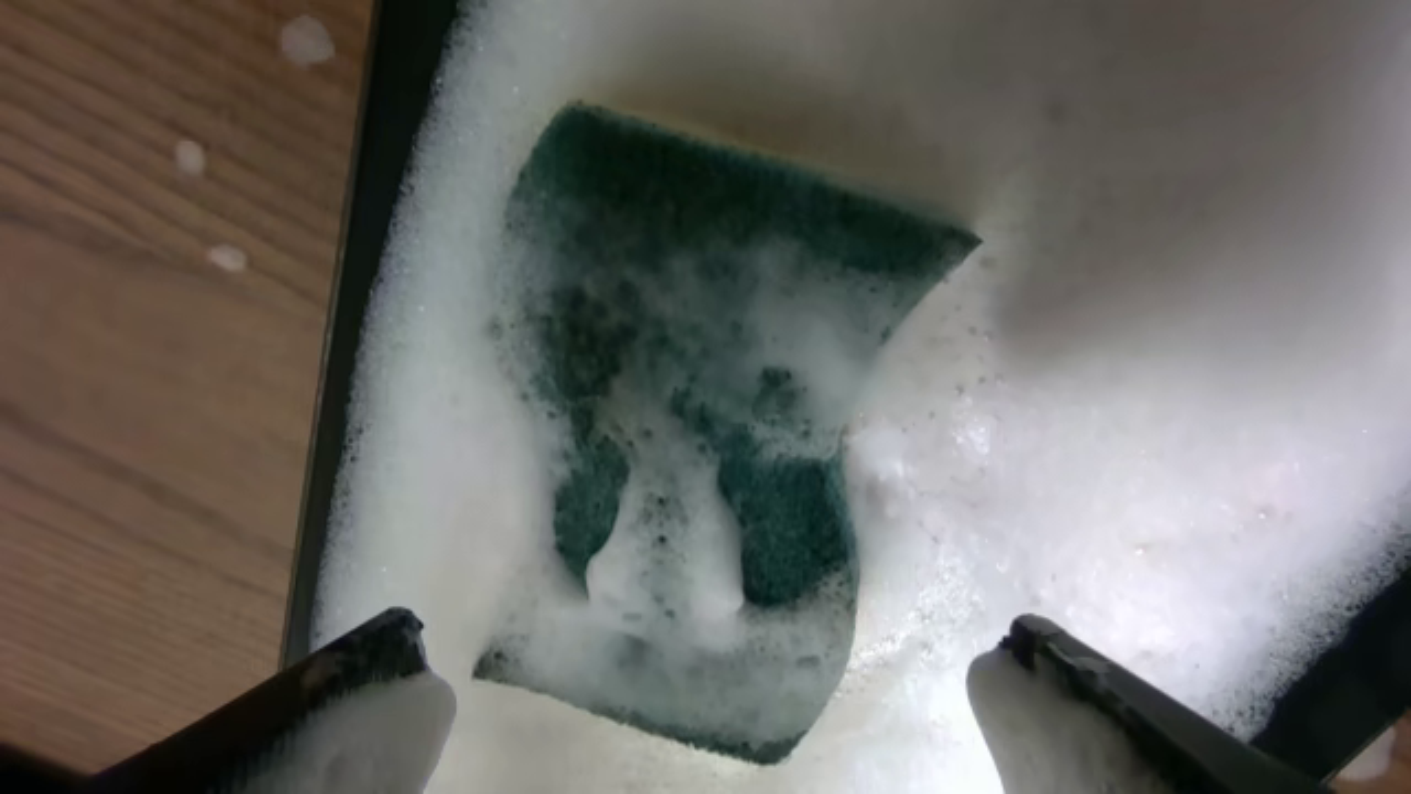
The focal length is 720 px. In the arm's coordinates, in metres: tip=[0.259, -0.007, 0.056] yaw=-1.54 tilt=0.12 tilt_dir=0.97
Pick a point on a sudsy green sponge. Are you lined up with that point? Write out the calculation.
Sudsy green sponge: pixel (706, 462)
Going straight down, the gripper lands at: (724, 516)
Error right in the picture ~ -0.004 m
Error up in the picture ~ 0.010 m
Picture right, in the arm's axes = (cos(yaw), sin(yaw)) = (cos(-1.54), sin(-1.54)) = (0.031, -1.000)
Picture up, in the arm's axes = (-sin(yaw), cos(yaw)) = (1.000, 0.031)
Move = error right * picture right + error up * picture up = -0.004 * (0.031, -1.000) + 0.010 * (1.000, 0.031) = (0.010, 0.004) m
New position = tip + move = (0.259, -0.007) + (0.010, 0.004) = (0.269, -0.003) m
Distance to move = sqrt(0.010**2 + 0.004**2) = 0.011 m
Lined up (within 0.02 m)? 0.011 < 0.02, so yes
